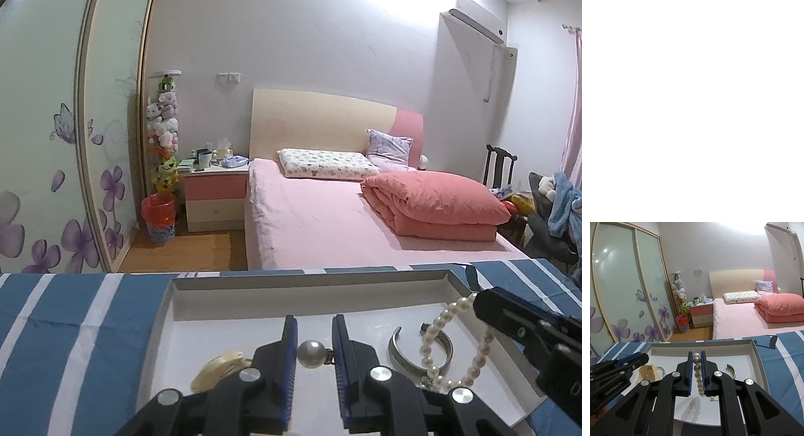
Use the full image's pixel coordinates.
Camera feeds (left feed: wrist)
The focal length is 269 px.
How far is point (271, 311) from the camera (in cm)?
26.0
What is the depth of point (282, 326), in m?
0.25
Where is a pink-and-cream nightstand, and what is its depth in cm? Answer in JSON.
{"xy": [215, 200], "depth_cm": 172.7}
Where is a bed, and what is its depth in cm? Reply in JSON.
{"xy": [316, 218], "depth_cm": 119.7}
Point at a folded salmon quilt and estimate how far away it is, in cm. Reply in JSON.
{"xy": [438, 205], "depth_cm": 107.9}
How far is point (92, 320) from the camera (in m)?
0.20
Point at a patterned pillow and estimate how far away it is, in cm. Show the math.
Position in the image: (325, 164)
Endpoints: (279, 162), (378, 168)
Size in pixels = √((378 - 279)² + (168 - 162)²) = 99 px
Physical size ≈ 67.2 cm
Distance from the camera = focal length · physical size / size in pixels = 269 · 67.2 / 99 = 182.6 cm
